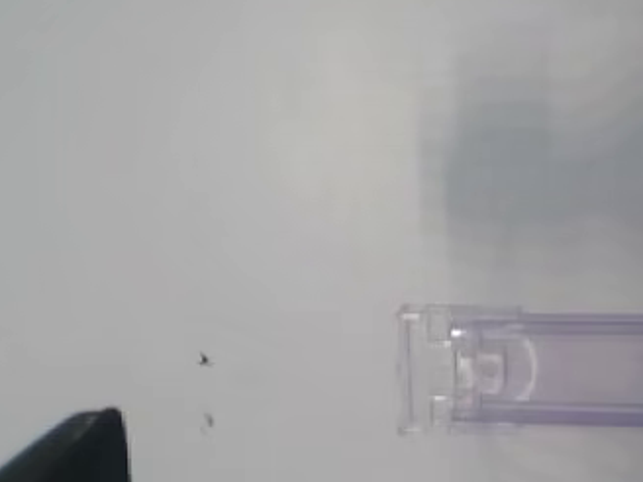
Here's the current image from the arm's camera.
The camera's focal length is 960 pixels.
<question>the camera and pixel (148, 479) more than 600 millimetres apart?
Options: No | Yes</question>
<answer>No</answer>
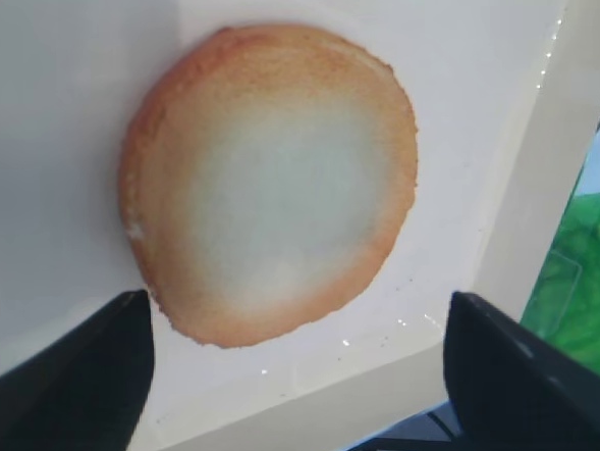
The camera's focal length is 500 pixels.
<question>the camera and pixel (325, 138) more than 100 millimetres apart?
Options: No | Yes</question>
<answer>Yes</answer>
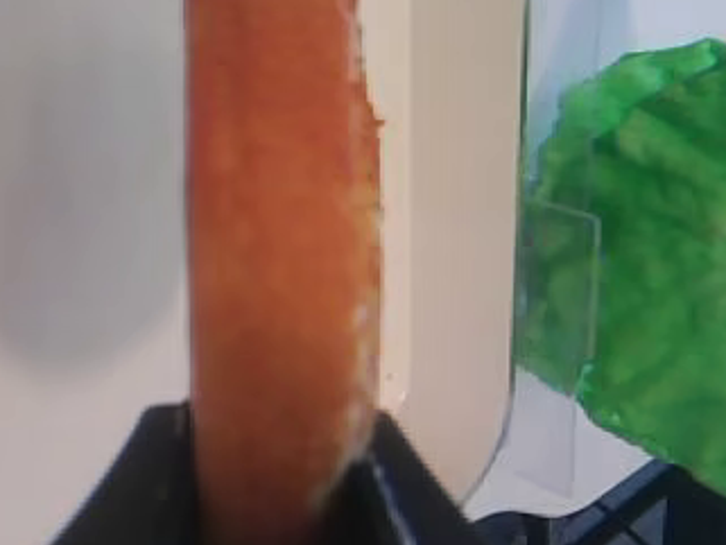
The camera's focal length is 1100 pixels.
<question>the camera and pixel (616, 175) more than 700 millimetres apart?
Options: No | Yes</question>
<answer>No</answer>
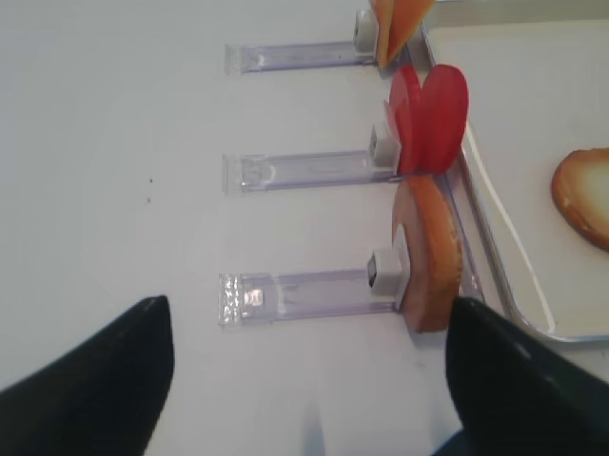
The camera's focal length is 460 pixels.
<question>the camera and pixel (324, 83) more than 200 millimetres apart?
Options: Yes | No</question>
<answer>Yes</answer>
